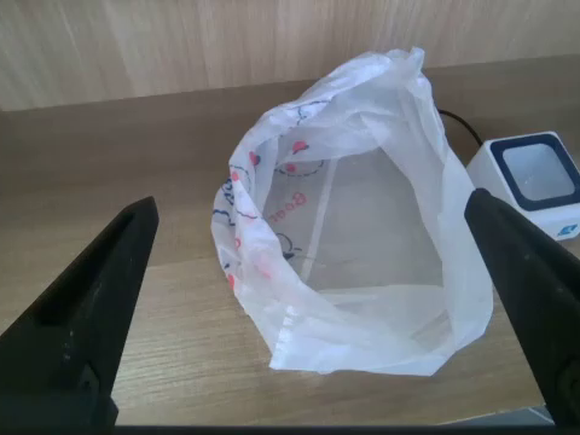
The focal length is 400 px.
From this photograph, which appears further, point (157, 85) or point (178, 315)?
point (157, 85)

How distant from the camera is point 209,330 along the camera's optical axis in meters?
0.373

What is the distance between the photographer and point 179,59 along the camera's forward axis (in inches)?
19.90

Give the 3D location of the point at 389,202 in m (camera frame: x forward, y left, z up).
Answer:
(0.462, -0.115, 0.017)

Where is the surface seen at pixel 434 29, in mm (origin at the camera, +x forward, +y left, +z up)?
(545, -195, 254)

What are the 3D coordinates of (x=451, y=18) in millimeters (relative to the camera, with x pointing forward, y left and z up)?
(535, -214, 263)

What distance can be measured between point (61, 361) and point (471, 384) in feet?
1.270

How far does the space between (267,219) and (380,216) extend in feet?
0.415

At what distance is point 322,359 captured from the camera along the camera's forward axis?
288mm

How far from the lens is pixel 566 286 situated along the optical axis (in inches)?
3.43

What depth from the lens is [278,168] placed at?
478 millimetres

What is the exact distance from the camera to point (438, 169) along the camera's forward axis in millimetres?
385

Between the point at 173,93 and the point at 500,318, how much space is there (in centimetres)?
48.4

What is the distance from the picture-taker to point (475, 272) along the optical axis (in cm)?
32.3

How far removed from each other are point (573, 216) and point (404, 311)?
20.3 cm

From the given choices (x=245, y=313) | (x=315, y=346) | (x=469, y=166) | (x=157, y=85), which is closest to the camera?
(x=315, y=346)

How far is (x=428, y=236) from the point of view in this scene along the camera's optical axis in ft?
1.444

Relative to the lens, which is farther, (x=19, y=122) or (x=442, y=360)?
(x=19, y=122)

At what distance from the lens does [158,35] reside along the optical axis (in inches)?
18.63

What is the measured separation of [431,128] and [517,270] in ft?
1.050

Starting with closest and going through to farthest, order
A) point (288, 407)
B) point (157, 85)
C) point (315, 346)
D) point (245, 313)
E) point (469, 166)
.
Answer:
1. point (315, 346)
2. point (288, 407)
3. point (245, 313)
4. point (469, 166)
5. point (157, 85)

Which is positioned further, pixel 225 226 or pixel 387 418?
pixel 225 226

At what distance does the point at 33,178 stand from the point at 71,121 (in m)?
0.096
